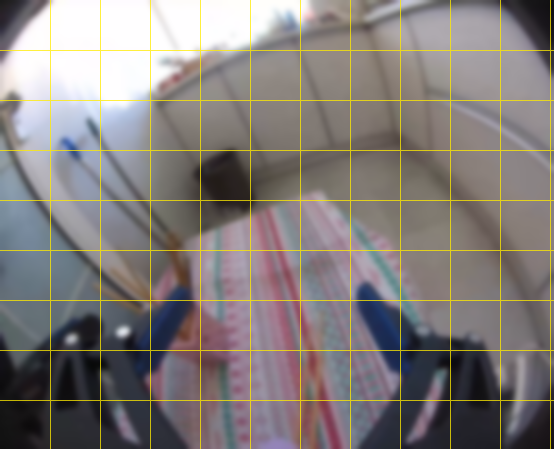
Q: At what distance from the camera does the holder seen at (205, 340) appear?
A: 27.0 cm.
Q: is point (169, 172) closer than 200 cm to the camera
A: Yes.
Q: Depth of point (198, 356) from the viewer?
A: 27.9 cm.
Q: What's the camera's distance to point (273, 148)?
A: 114.0 cm.
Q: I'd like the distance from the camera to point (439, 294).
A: 44.5 cm.
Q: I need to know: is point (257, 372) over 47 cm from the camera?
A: No.
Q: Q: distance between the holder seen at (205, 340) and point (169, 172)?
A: 92.4 cm.
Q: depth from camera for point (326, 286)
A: 34.7 cm.
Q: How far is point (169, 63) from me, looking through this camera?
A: 106.6 cm.
